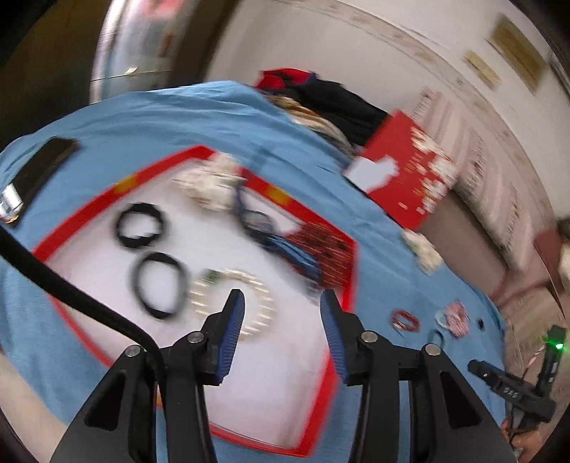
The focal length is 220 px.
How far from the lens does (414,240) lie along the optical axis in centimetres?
42.6

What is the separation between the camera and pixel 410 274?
368 mm

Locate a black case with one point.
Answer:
(43, 167)

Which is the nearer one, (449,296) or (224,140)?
(224,140)

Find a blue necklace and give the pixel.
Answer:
(264, 228)

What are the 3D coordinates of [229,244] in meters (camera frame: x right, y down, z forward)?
(-0.055, 0.007, 0.219)

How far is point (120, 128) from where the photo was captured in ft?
0.814

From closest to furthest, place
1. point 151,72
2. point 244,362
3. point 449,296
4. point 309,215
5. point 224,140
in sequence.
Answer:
point 244,362 → point 309,215 → point 224,140 → point 449,296 → point 151,72

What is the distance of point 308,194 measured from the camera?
36.5 centimetres

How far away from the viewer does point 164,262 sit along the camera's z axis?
171mm

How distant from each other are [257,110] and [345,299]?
485mm

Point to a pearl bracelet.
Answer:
(262,303)

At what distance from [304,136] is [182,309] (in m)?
0.491

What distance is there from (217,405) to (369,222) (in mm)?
402

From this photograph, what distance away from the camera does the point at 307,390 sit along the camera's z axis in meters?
0.157

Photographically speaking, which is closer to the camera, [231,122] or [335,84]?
[231,122]

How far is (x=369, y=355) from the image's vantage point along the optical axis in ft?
0.219

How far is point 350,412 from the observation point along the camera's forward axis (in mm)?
157

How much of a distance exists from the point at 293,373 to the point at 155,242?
0.170 meters

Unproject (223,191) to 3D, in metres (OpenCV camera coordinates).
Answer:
(-0.060, -0.047, 0.210)

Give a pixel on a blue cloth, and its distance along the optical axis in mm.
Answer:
(178, 118), 339 mm
